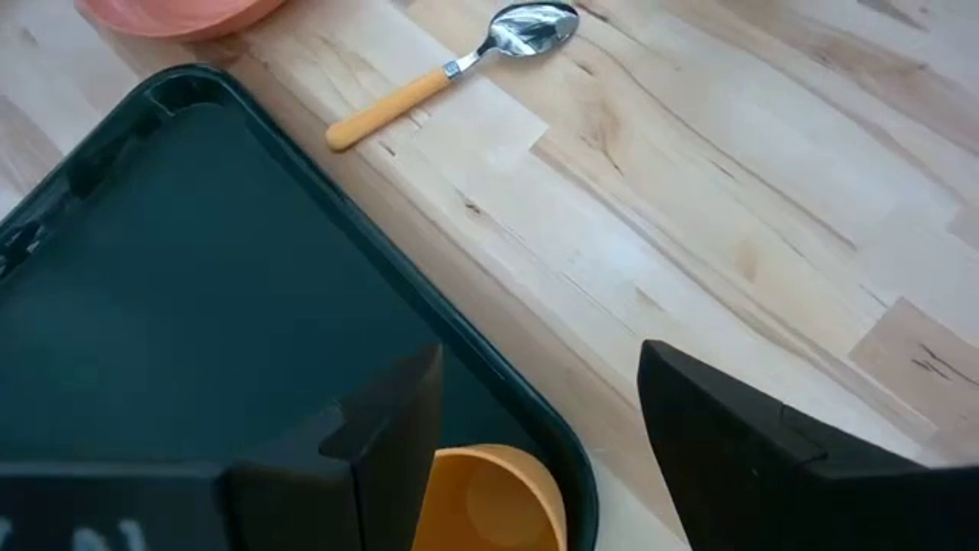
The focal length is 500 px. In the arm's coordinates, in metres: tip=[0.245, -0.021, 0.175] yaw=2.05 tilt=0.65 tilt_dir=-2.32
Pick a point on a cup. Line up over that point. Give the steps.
Cup: at (494, 505)
Where the gripper would land: (592, 388)
Gap right in the picture ≈ -0.056 m
Gap up in the picture ≈ -0.064 m
Picture right, in the arm's axes = (cos(yaw), sin(yaw)) = (cos(2.05), sin(2.05)) = (-0.461, 0.887)
Picture up, in the arm's axes = (-sin(yaw), cos(yaw)) = (-0.887, -0.461)
Move = gap right * picture right + gap up * picture up = -0.056 * (-0.461, 0.887) + (-0.064) * (-0.887, -0.461) = (0.083, -0.020) m
Goal = tip + move = (0.245, -0.021) + (0.083, -0.020) = (0.328, -0.041) m
Distance to move = sqrt(0.083^2 + (-0.020)^2) = 0.085 m
Lined up before moving (within 0.02 m)? 0.085 >= 0.02, so no
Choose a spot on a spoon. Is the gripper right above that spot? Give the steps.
Spoon: at (531, 28)
Where the gripper would land: (592, 388)
Gap right in the picture ≈ -0.026 m
Gap up in the picture ≈ 0.238 m
Picture right, in the arm's axes = (cos(yaw), sin(yaw)) = (cos(2.05), sin(2.05)) = (-0.461, 0.887)
Picture up, in the arm's axes = (-sin(yaw), cos(yaw)) = (-0.887, -0.461)
Move = gap right * picture right + gap up * picture up = -0.026 * (-0.461, 0.887) + 0.238 * (-0.887, -0.461) = (-0.199, -0.133) m
Goal = tip + move = (0.245, -0.021) + (-0.199, -0.133) = (0.046, -0.154) m
Distance to move = sqrt((-0.199)^2 + (-0.133)^2) = 0.239 m
Lined up (within 0.02 m)? 0.239 >= 0.02, so no
